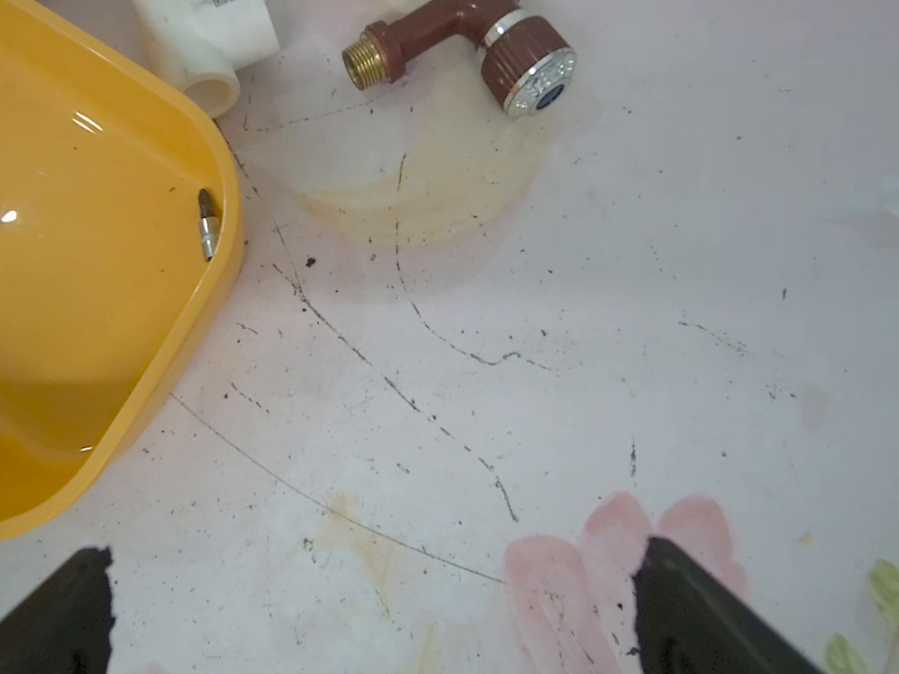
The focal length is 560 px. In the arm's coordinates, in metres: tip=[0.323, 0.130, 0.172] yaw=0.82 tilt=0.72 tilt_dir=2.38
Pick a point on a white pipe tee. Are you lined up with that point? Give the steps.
White pipe tee: pixel (203, 17)
Where the gripper would land, going straight down: (367, 474)
Gap right in the picture ≈ -0.076 m
Gap up in the picture ≈ 0.182 m
Picture right, in the arm's axes = (cos(yaw), sin(yaw)) = (cos(0.82), sin(0.82)) = (0.682, 0.731)
Picture up, in the arm's axes = (-sin(yaw), cos(yaw)) = (-0.731, 0.682)
Move = gap right * picture right + gap up * picture up = -0.076 * (0.682, 0.731) + 0.182 * (-0.731, 0.682) = (-0.185, 0.069) m
New position = tip + move = (0.323, 0.130) + (-0.185, 0.069) = (0.138, 0.199) m
Distance to move = sqrt((-0.185)^2 + 0.069^2) = 0.197 m
Lined up (within 0.02 m)? 0.197 >= 0.02, so no
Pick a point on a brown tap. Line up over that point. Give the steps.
Brown tap: pixel (466, 17)
Where the gripper would land, going straight down: (367, 474)
Gap right in the picture ≈ 0.043 m
Gap up in the picture ≈ 0.194 m
Picture right, in the arm's axes = (cos(yaw), sin(yaw)) = (cos(0.82), sin(0.82)) = (0.682, 0.731)
Picture up, in the arm's axes = (-sin(yaw), cos(yaw)) = (-0.731, 0.682)
Move = gap right * picture right + gap up * picture up = 0.043 * (0.682, 0.731) + 0.194 * (-0.731, 0.682) = (-0.112, 0.164) m
New position = tip + move = (0.323, 0.130) + (-0.112, 0.164) = (0.211, 0.294) m
Distance to move = sqrt((-0.112)^2 + 0.164^2) = 0.199 m
Lined up already (within 0.02 m)? 0.199 >= 0.02, so no
